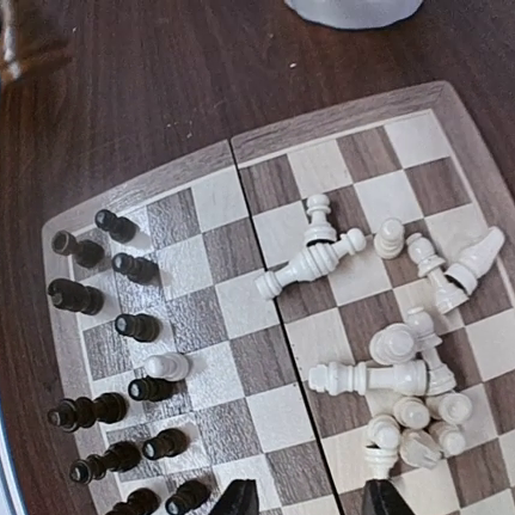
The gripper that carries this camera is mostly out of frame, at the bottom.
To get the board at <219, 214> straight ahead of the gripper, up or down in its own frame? Up.
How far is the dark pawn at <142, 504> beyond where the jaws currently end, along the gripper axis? About 2.3 in.
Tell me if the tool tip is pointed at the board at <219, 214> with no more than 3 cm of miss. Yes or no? No.
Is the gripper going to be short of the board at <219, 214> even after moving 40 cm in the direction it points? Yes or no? No.
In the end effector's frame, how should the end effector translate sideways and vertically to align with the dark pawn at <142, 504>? Left 3.4 in and down 3.7 in.
